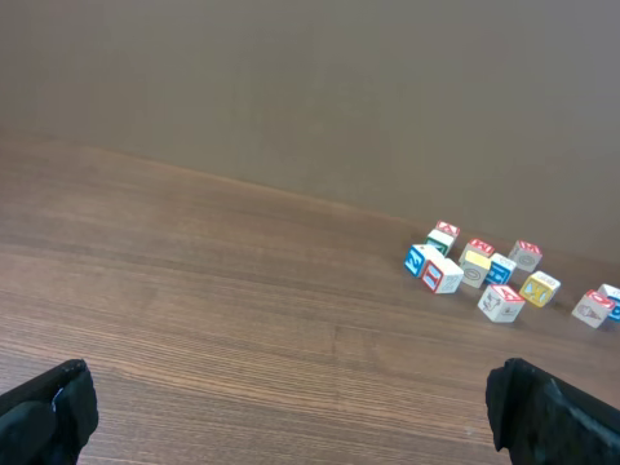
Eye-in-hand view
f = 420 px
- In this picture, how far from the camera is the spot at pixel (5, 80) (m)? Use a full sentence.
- Seen from the camera, the spot at pixel (5, 80) lies at a depth of 0.552 m.
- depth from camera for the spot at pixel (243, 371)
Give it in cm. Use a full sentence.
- From where the picture was taken, the spot at pixel (243, 371) is about 31.4 cm away.
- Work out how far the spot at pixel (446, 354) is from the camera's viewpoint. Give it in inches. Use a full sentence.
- The spot at pixel (446, 354) appears at a camera distance of 15.3 in.
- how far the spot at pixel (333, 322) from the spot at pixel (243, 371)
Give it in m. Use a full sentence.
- Going straight from the spot at pixel (333, 322) to the spot at pixel (243, 371) covers 0.107 m.
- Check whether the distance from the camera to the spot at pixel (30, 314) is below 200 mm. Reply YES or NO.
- NO.
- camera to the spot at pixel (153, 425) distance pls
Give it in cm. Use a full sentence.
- The spot at pixel (153, 425) has a depth from the camera of 25.9 cm.
